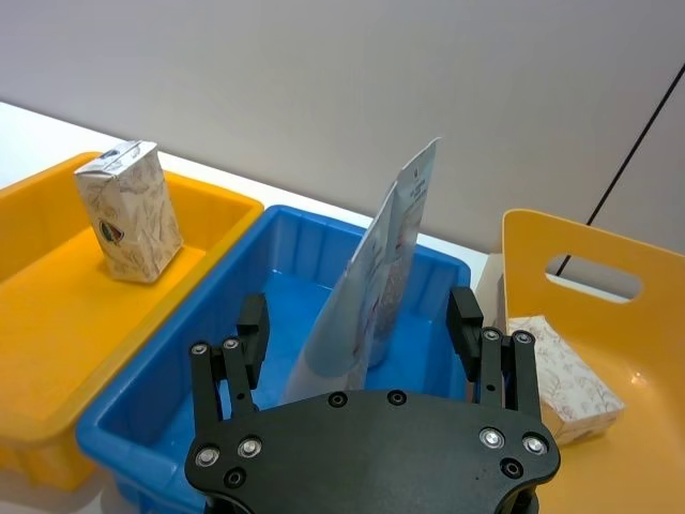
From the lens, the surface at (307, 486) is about 9 cm away.
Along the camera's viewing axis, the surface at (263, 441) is 11 cm out.
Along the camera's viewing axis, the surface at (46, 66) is 55 cm out.
